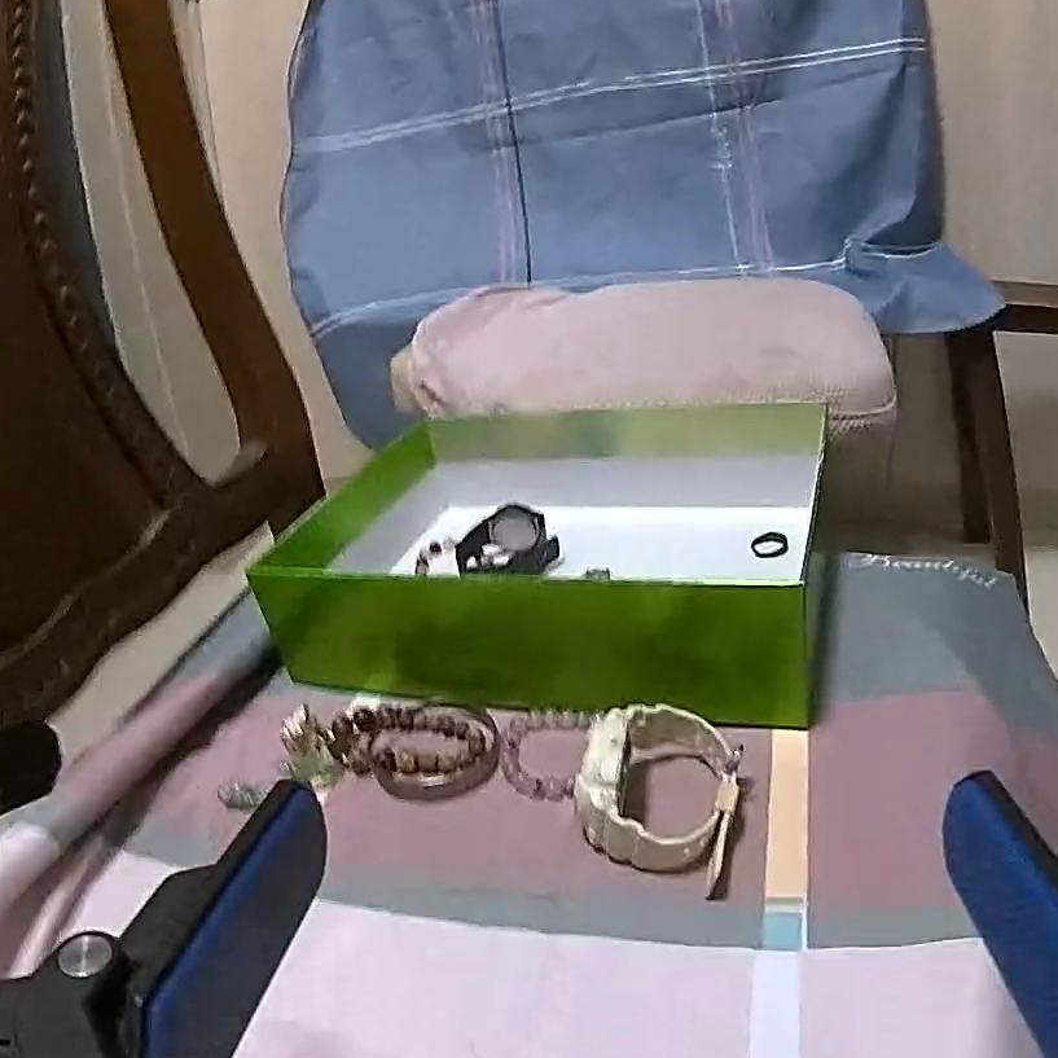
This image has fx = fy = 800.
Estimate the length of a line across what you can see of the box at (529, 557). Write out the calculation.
Real span ≈ 29.5 cm
Opposite edges: (270, 550), (809, 566)
Span in the image = sqrt((809 - 270)^2 + (566 - 550)^2) = 539 px
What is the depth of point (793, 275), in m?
1.019
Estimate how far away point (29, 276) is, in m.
0.287
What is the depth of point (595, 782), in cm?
27.6
